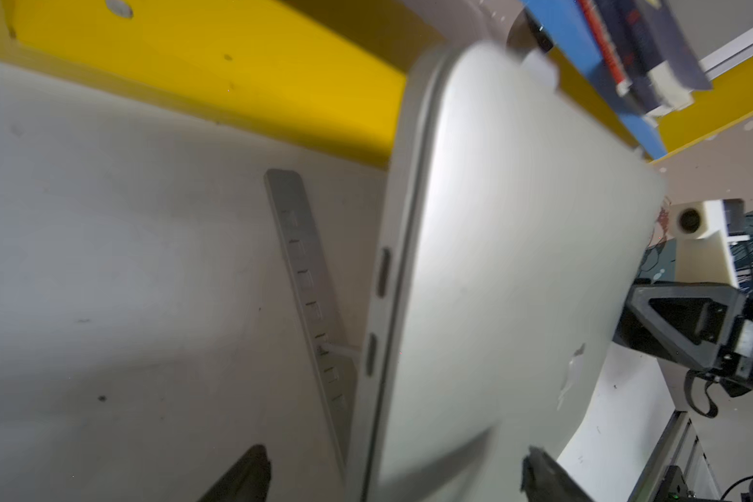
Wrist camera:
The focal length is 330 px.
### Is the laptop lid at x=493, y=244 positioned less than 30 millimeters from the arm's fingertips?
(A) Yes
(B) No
B

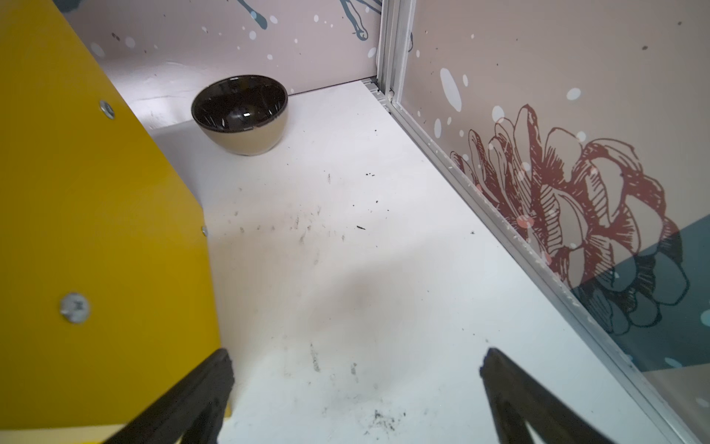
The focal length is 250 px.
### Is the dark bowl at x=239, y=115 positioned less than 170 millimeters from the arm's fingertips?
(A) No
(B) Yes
A

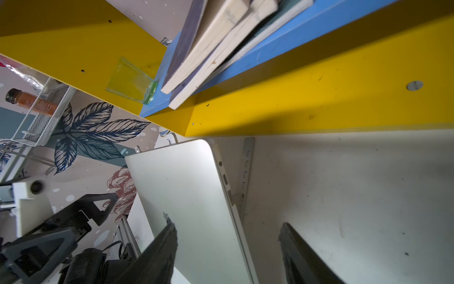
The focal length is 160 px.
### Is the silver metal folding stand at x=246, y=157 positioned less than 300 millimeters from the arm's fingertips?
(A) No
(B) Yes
B

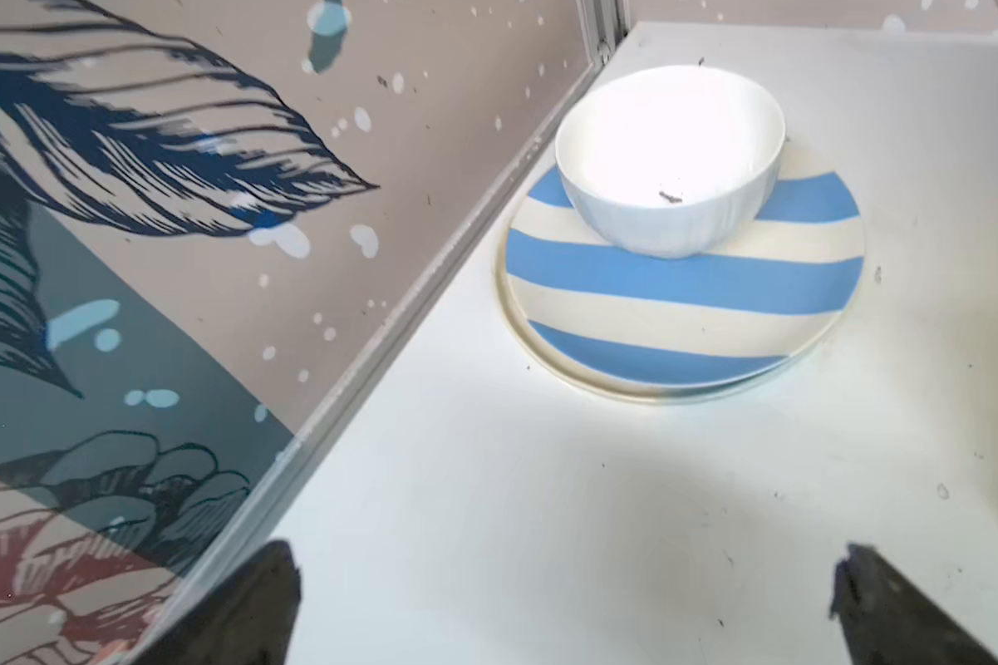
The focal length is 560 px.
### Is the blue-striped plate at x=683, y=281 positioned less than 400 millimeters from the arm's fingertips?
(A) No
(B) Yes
B

